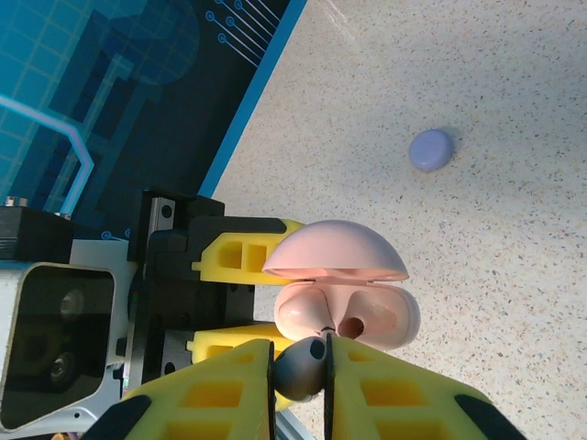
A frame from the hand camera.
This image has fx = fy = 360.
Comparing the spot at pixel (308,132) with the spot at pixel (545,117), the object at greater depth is the spot at pixel (308,132).
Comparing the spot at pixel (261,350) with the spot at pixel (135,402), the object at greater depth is the spot at pixel (261,350).
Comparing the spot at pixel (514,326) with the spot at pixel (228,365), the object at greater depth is the spot at pixel (514,326).
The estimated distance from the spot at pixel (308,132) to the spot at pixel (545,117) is 32.7 cm.
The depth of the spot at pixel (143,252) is 16.4 cm.
